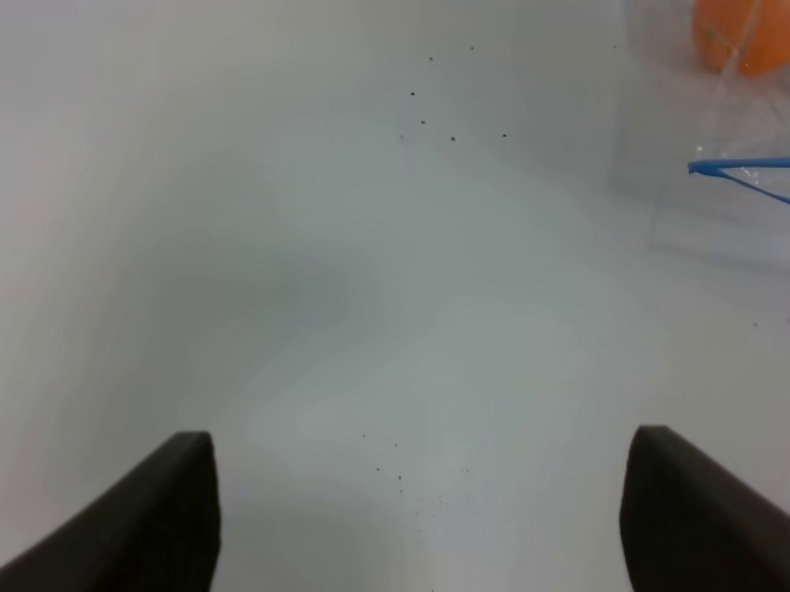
the blue zip strip left-right relation to gripper: right
